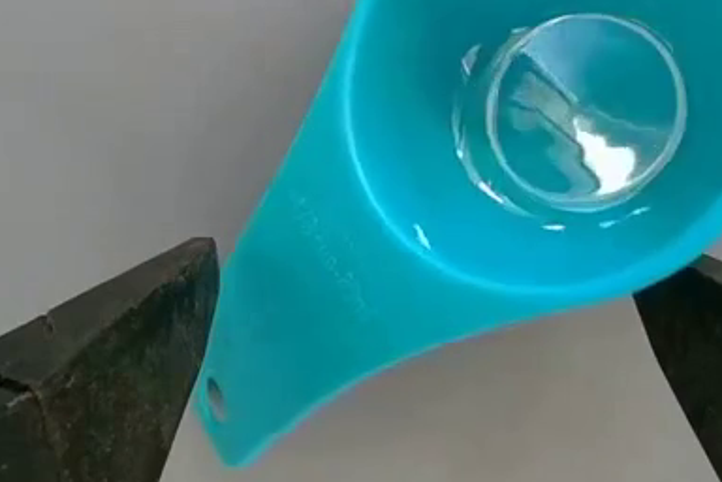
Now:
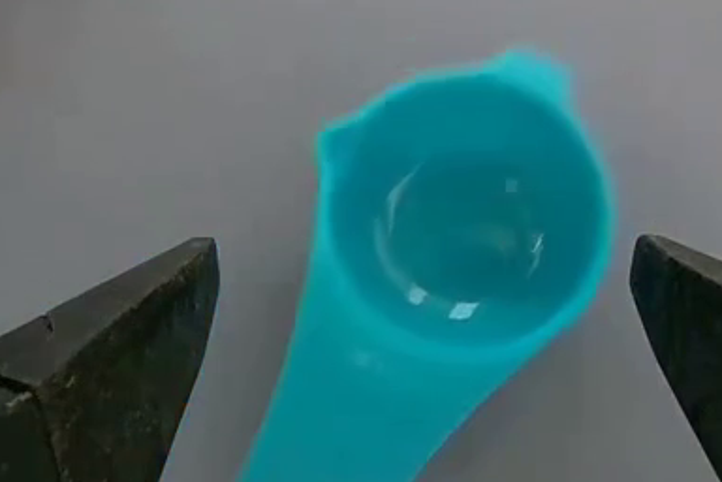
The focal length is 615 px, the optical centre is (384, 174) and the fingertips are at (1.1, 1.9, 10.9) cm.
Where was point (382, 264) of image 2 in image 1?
[454, 147]
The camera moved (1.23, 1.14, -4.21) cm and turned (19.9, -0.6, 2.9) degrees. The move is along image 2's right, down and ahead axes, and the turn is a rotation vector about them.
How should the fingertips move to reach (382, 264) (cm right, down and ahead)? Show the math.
In image 1: (454, 147)
Lens distortion: small
With the camera's turn undone = (454, 147) rotated by (-19.9, 0.6, -2.9) degrees = (468, 363)
Disparity in y = 363 - 264 = 99 px
Pixels from centre = 363 - 174 = 189 px
Depth = (focal length * move down - pixels from centre * move ahead) / disparity = (615 * 1.14 - 189 * (-4.21)) / 99 = (701.1 - (-795.69)) / 99 = 1496.79 / 99 = 15.1 cm
Right of the camera = (x - centre x) * depth / focal length = (382 - 384) * 15.1 / 615 = 0.0 cm
Down from the camera = (y - centre y) * depth / focal length = (264 - 174) * 15.1 / 615 = 2.2 cm
From the fingertips = (right, down, depth) - fingertips = (0.0, 2.2, 15.1) - (1.1, 1.9, 10.9) = (-1.1, 0.3, 4.2) cm
Between the fingers? no
